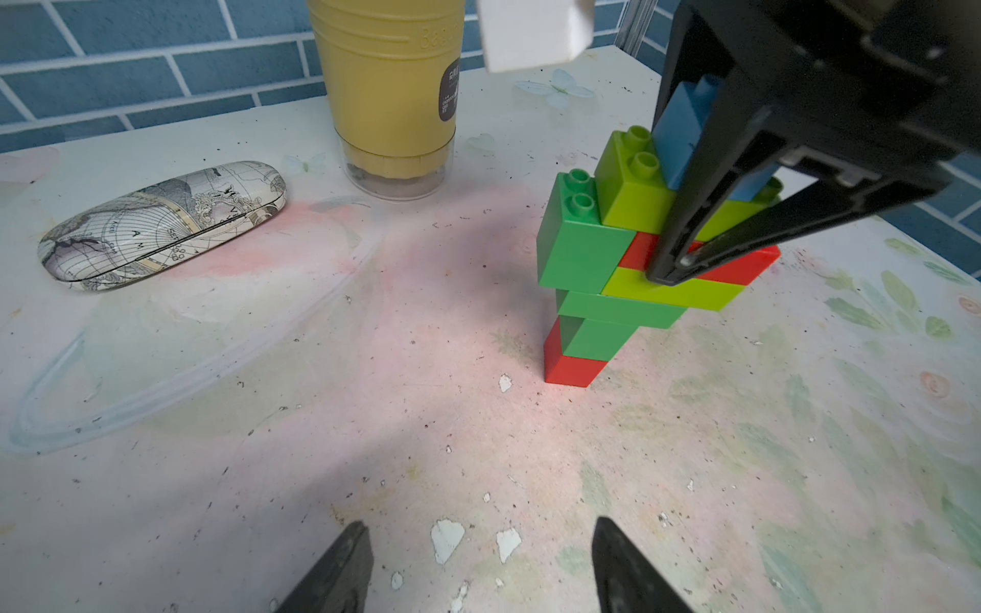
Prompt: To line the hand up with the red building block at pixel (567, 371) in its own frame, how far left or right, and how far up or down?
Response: 6.1 cm right, then 4.6 cm down

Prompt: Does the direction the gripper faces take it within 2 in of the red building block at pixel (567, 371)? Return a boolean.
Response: false

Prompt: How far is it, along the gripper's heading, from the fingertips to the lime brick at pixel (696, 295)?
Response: 7.7 cm

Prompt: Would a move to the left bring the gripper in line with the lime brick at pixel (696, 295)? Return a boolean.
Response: false

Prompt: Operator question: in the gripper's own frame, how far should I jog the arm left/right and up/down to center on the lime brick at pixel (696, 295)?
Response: 9.4 cm right, then 3.3 cm up

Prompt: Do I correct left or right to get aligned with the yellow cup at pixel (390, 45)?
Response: left

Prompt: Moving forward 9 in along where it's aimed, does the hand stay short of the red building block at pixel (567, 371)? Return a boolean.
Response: false

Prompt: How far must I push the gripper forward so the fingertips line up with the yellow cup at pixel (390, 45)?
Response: 22.0 cm

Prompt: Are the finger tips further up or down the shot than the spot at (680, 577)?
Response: up

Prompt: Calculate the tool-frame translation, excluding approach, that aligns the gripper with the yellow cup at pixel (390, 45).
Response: 6.0 cm left, then 14.2 cm up

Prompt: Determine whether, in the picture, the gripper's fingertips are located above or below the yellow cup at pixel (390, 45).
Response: below

